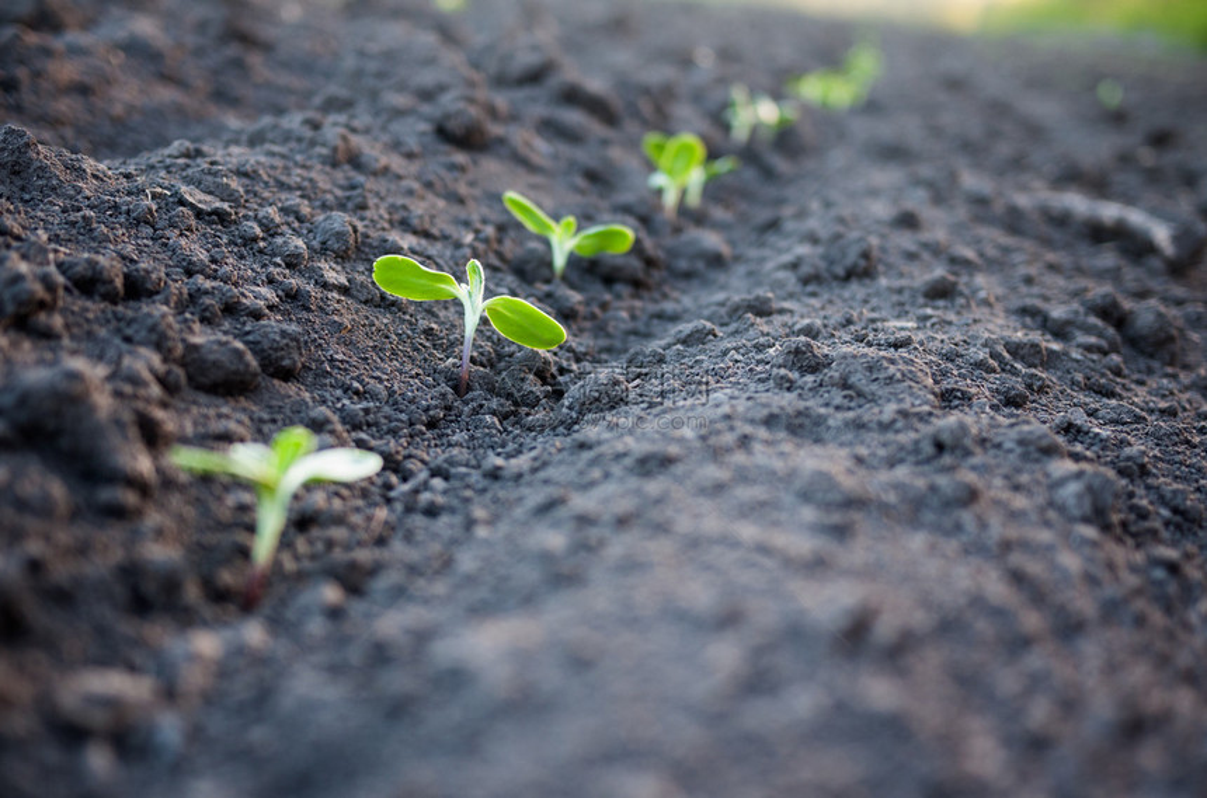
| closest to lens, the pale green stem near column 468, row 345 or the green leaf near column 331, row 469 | green leaf |
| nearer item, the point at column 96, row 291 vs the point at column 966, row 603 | point at column 966, row 603 |
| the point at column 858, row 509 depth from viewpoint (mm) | 239 |
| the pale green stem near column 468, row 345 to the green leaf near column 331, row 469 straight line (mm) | 93 |
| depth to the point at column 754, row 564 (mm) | 221 |
